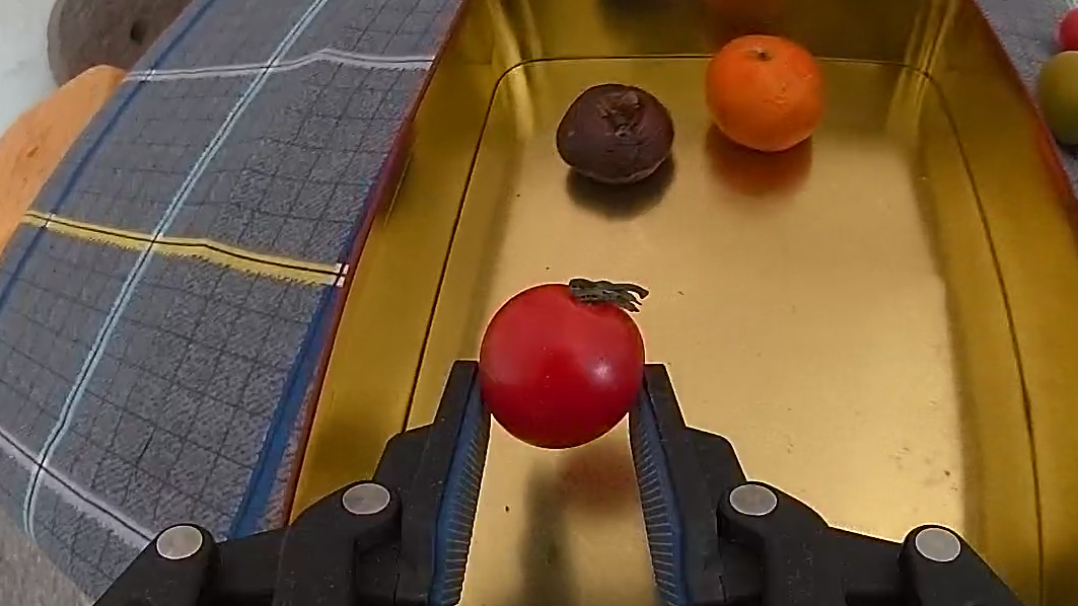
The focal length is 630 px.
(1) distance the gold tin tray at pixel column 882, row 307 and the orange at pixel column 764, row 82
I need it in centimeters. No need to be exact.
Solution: 8
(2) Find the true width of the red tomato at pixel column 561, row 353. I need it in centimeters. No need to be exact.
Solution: 3
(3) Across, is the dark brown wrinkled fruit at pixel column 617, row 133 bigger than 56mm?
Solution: no
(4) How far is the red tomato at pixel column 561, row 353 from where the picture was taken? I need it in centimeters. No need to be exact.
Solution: 11
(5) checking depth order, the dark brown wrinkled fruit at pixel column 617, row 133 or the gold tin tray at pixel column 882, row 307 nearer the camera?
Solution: gold tin tray
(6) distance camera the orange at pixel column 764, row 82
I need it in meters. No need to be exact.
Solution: 0.18
